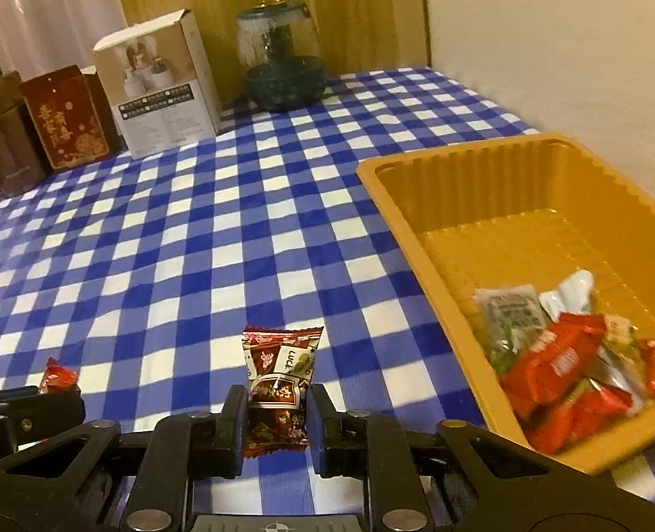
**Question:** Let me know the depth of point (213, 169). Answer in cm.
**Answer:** approx. 52.3 cm

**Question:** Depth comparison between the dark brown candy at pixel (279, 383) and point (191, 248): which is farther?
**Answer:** point (191, 248)

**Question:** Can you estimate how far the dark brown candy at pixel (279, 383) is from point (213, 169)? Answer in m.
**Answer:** approx. 0.433 m

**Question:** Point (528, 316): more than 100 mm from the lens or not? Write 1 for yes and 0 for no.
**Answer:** 1

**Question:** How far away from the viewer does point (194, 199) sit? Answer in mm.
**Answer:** approx. 472 mm

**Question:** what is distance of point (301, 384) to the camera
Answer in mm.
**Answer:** approx. 141 mm

